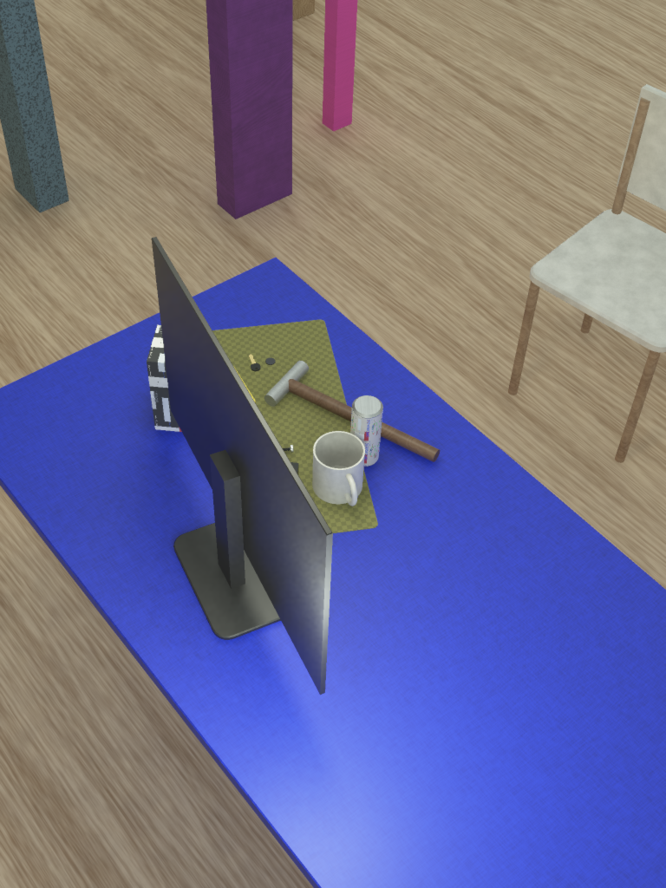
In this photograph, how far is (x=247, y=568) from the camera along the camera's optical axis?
1.847 meters

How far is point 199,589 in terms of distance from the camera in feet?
5.964

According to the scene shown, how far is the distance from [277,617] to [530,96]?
3281mm

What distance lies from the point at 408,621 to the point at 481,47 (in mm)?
3546

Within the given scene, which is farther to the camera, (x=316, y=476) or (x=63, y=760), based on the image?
(x=63, y=760)

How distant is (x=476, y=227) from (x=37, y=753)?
90.23 inches

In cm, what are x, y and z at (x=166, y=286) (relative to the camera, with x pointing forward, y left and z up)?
(169.0, 24.8, 23.4)

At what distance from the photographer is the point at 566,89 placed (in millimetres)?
4531

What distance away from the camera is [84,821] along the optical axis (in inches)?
97.68

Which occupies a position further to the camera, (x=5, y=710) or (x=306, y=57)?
(x=306, y=57)

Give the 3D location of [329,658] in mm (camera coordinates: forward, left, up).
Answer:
(1753, 6, -331)

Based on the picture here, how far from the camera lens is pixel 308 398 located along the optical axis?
2.099 metres

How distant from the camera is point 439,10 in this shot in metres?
4.927

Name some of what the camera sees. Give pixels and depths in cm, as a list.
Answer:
- mug (338, 456): 199.0 cm
- hammer (341, 409): 207.2 cm

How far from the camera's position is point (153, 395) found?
6.531 ft

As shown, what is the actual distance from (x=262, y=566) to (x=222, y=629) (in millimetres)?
153

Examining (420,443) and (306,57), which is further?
(306,57)

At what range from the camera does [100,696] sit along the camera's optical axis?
2684mm
